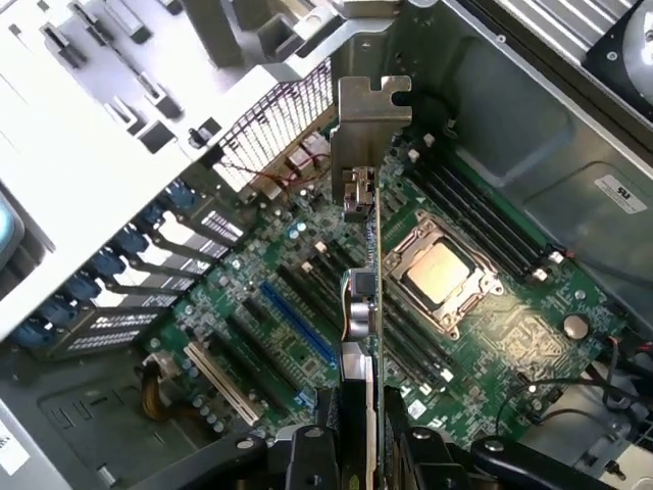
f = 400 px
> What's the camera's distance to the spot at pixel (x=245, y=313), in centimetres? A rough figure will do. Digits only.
36
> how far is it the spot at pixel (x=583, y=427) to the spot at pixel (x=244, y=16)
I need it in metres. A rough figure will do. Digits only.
0.49
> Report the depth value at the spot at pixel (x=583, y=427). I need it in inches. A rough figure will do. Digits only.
13
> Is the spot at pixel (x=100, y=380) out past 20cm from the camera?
yep
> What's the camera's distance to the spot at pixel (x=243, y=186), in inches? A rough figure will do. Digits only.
13
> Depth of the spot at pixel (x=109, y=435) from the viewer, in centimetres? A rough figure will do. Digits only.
25
